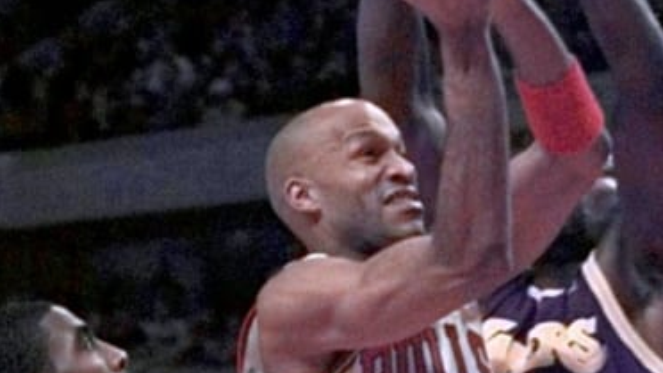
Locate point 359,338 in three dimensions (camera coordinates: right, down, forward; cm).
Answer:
(4, 24, 691)

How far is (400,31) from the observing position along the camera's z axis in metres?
8.78

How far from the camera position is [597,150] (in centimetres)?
794

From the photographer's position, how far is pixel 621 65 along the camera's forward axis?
27.2 feet

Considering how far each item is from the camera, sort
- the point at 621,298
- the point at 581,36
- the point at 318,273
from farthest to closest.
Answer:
the point at 581,36, the point at 621,298, the point at 318,273

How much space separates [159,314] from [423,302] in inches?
928

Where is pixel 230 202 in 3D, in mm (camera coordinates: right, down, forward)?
(-680, 108, 30020)

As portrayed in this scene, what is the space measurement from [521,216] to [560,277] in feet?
54.3

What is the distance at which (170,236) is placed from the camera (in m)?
32.0

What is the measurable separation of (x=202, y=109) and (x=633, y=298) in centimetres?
2178

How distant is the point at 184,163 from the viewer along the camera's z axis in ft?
98.4

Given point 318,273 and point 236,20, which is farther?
point 236,20

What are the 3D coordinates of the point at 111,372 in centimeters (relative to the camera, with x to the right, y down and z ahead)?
(-41, 35, 838)

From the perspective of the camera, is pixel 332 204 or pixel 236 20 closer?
pixel 332 204

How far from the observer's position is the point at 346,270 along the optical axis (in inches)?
276

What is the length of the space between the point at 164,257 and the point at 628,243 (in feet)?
77.4

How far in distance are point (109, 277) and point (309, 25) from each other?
301 centimetres

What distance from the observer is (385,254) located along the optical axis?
22.7 ft

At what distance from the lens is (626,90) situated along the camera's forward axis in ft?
27.4

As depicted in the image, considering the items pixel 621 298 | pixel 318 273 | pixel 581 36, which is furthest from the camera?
pixel 581 36

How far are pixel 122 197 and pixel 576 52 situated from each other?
4.46 meters

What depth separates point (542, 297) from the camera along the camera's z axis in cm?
870
